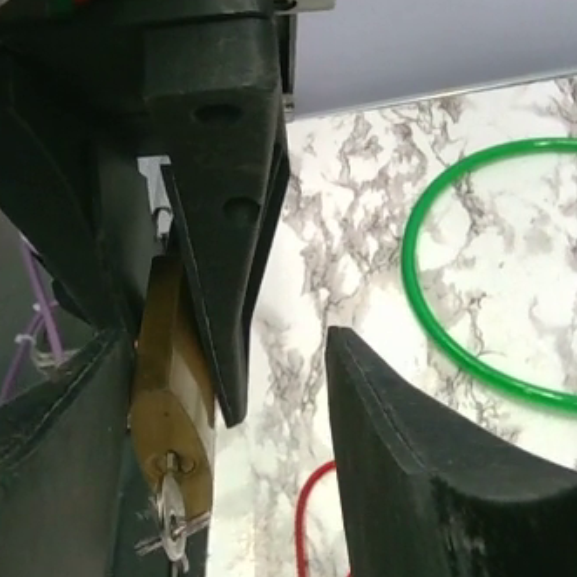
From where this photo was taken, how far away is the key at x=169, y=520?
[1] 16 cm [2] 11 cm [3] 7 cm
[1]
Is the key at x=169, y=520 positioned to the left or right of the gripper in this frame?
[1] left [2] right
[1]
